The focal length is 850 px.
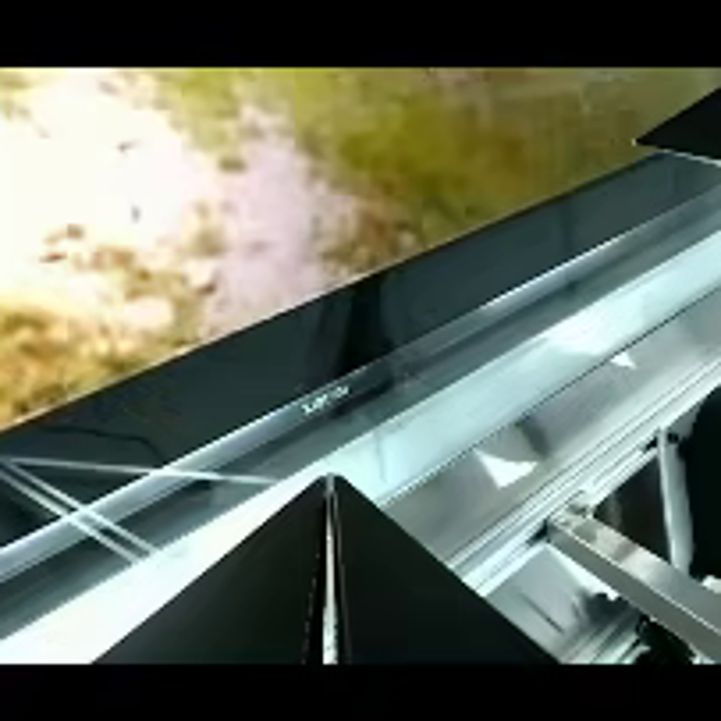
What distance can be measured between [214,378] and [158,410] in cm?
3.0

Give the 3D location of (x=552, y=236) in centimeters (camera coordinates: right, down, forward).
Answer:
(11.6, -7.5, 52.4)

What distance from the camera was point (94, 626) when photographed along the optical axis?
13.06 inches

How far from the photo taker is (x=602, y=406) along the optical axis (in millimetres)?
550

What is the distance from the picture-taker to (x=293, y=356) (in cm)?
40.4

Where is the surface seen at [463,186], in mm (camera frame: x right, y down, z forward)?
(55, -93, 461)

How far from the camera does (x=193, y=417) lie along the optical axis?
0.373 m

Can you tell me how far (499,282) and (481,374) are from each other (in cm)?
5.9

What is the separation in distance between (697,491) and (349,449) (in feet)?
0.859

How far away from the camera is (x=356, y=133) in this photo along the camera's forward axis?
1.333 ft

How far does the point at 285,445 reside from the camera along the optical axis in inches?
15.72

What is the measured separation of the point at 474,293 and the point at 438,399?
0.069 metres

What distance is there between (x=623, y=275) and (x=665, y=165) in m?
0.093

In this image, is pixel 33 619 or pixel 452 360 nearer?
pixel 33 619

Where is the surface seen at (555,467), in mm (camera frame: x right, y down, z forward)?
(119, 65, 523)

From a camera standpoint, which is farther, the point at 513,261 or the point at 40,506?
the point at 513,261

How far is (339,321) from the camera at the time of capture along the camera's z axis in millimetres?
420

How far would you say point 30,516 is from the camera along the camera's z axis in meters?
0.331

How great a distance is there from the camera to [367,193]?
41.5 cm

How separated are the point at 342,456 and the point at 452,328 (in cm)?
10.6

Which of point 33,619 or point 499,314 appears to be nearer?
point 33,619
